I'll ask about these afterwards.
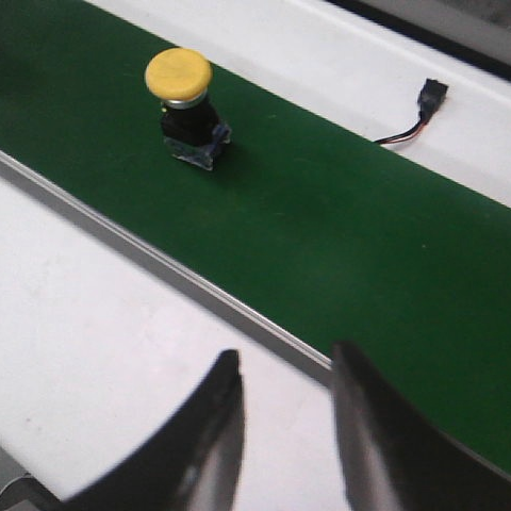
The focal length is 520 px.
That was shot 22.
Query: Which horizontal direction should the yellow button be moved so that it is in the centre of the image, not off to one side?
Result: right
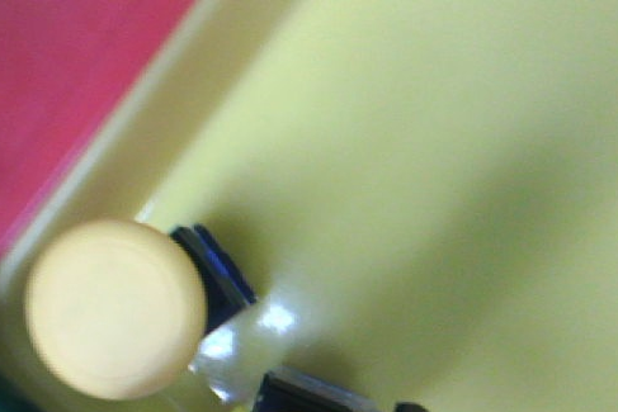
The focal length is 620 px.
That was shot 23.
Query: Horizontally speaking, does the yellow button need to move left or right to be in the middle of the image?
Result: right
